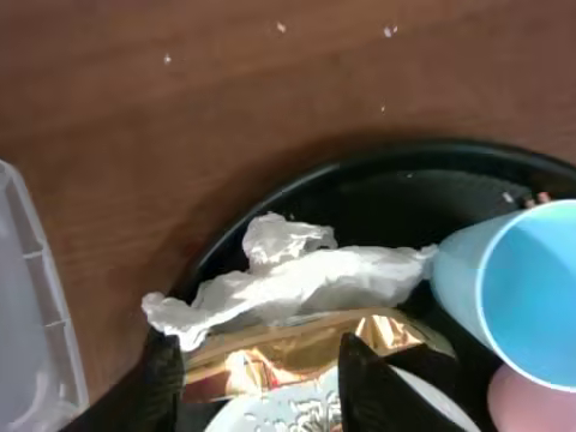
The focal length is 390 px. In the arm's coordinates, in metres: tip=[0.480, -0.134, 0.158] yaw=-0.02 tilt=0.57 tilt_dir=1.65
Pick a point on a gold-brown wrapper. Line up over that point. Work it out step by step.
Gold-brown wrapper: pixel (258, 359)
Spot straight below the gripper: (274, 304)
Error right in the image ≈ -0.007 m
Error up in the image ≈ -0.024 m
Image right, in the arm's axes = (cos(yaw), sin(yaw)) = (cos(-0.02), sin(-0.02)) = (1.000, -0.020)
Image up, in the arm's axes = (-sin(yaw), cos(yaw)) = (0.020, 1.000)
Move = error right · image right + error up · image up = -0.007 · (1.000, -0.020) + (-0.024) · (0.020, 1.000) = (-0.007, -0.024) m
Goal = tip + move = (0.480, -0.134) + (-0.007, -0.024) = (0.473, -0.158) m
Length of the move = √((-0.007)² + (-0.024)²) = 0.025 m
Lined up before moving (within 0.02 m)? 0.025 ≥ 0.02, so no
